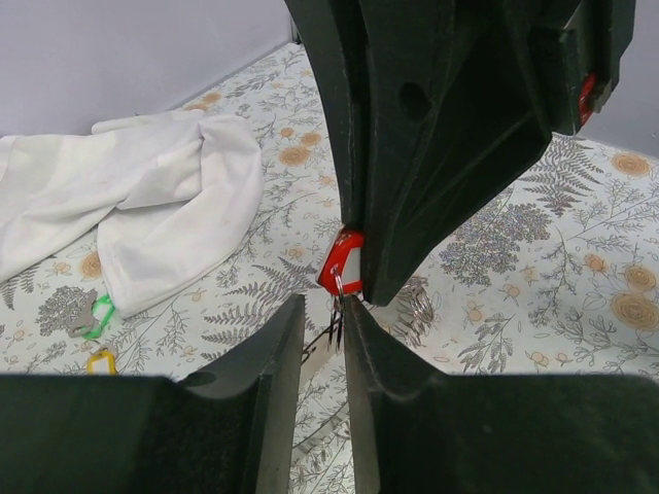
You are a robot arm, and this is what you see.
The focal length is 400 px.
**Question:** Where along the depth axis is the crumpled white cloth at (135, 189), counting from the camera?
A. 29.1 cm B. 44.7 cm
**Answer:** B

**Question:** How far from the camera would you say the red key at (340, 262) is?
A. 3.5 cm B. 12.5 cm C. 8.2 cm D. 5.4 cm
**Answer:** B

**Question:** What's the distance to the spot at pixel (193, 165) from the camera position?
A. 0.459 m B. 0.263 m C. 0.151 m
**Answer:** A

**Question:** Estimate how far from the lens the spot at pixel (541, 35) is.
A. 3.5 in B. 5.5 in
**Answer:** A

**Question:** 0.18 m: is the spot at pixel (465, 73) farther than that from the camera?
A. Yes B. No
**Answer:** B

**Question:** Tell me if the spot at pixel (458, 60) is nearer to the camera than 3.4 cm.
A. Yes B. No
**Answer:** B

